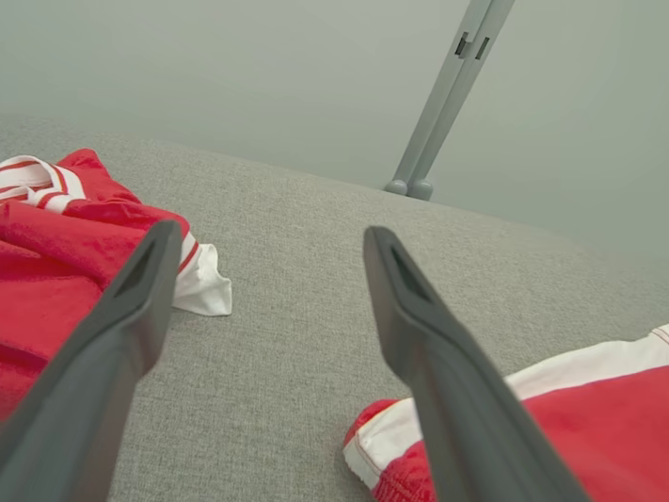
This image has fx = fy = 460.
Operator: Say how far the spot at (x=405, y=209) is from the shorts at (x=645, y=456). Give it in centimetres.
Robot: 25.1cm
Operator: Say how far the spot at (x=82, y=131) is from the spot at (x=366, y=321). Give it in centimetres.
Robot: 31.2cm
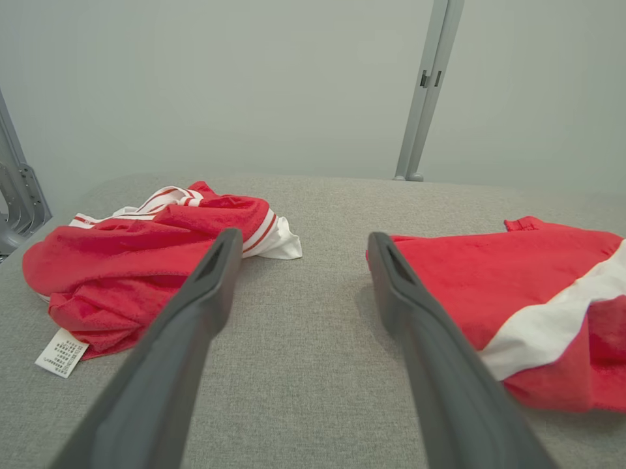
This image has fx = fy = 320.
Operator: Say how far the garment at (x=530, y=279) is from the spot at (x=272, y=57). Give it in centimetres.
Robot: 61.3cm
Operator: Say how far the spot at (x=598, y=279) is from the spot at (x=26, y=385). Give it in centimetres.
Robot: 39.5cm
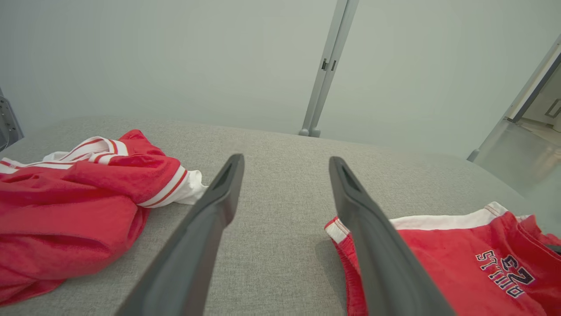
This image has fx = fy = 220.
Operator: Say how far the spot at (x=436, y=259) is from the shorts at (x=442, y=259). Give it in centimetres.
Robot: 1.5cm
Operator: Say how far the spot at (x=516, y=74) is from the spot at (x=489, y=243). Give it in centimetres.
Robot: 95.2cm
